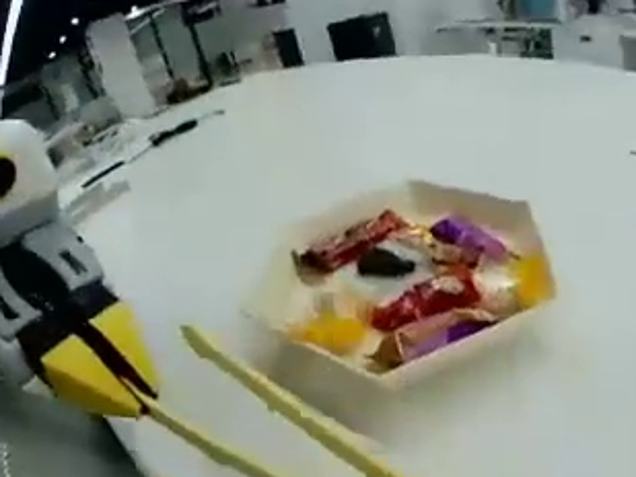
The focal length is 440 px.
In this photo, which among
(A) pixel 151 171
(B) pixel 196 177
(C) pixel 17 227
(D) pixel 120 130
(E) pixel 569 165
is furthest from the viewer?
(D) pixel 120 130

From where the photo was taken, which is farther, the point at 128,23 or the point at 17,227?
the point at 128,23

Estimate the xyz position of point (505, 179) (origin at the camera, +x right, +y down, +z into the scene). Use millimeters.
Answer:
(189, -67, 417)

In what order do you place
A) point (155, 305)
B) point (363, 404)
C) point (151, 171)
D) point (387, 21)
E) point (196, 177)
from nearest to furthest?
point (363, 404), point (155, 305), point (196, 177), point (151, 171), point (387, 21)

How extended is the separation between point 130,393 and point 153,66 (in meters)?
6.478

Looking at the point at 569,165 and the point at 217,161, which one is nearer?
the point at 569,165

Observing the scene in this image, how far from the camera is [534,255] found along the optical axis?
0.258 meters

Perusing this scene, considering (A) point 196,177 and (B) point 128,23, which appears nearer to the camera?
(A) point 196,177

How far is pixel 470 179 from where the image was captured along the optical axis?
434 millimetres

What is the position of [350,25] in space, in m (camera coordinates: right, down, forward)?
(0.181, -1.432, 2.645)

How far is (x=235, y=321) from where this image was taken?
1.066ft

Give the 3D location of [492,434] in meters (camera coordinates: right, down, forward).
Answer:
(0.087, 0.096, 0.187)

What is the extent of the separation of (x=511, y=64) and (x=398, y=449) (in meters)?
1.054

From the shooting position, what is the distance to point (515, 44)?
2.920m

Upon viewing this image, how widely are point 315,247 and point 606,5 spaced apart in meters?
4.805

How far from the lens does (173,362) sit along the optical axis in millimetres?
302

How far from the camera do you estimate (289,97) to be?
1092 millimetres

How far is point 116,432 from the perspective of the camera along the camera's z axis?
0.256 meters

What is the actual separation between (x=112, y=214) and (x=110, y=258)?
0.191 meters

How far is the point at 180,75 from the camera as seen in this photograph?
5821 mm

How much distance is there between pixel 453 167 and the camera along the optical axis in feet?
1.539

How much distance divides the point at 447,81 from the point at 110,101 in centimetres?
573.9

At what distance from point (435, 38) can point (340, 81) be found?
2.110m
